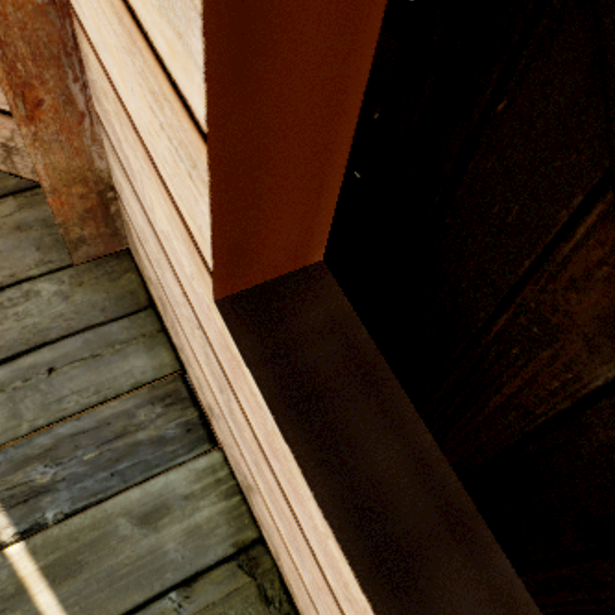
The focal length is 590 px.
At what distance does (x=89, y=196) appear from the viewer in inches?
62.8

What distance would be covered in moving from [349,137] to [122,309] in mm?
1179

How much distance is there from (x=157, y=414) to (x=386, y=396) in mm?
902

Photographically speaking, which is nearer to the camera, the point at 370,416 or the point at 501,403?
the point at 370,416

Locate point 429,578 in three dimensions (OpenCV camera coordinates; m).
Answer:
(0.16, 0.36, 0.78)

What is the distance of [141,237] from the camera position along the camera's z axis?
1487 mm

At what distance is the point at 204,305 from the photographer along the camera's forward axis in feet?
3.40

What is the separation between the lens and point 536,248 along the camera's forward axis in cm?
85

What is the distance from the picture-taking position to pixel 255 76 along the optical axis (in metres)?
0.60

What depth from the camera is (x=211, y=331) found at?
3.51 ft

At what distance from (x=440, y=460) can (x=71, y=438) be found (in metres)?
1.07

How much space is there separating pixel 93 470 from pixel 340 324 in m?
0.92

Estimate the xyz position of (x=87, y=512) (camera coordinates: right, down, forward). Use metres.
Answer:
(-0.53, 0.50, 1.48)

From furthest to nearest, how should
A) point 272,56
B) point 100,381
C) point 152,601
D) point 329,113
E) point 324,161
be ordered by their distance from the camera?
point 100,381 → point 152,601 → point 324,161 → point 329,113 → point 272,56

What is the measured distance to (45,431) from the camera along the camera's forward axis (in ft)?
5.13

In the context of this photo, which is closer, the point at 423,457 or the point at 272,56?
the point at 272,56

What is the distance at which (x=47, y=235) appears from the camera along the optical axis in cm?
184

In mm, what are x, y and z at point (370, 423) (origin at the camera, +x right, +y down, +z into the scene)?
(95, 173, 878)

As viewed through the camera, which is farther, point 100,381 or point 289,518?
point 100,381

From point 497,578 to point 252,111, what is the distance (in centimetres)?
68

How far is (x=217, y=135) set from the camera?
0.64 m

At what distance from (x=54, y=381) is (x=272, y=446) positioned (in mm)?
921

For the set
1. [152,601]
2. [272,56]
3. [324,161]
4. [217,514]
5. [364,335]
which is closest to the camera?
[272,56]
